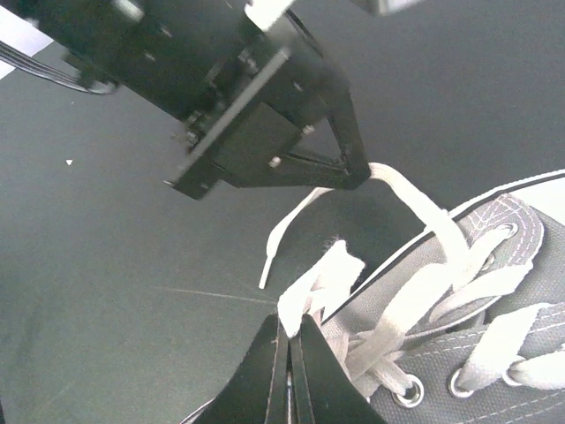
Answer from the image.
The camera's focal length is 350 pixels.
Operator: i need the depth for the point at (485, 43)
(Unit: inches)
Robot: 9.4 inches
Operator: i need the depth for the point at (45, 283)
(Unit: inches)
Robot: 9.6 inches
Operator: i need the depth for the point at (220, 389)
(Unit: inches)
Robot: 6.8 inches
Operator: i need the depth for the point at (147, 108)
(Unit: inches)
Robot: 12.4 inches
Operator: i need the depth for the point at (48, 366)
(Unit: inches)
Robot: 8.2 inches
Operator: i need the depth for the point at (188, 78)
(Unit: inches)
Robot: 4.5 inches
Operator: does the point at (299, 218) exceed 20 inches in distance from the camera
Robot: no
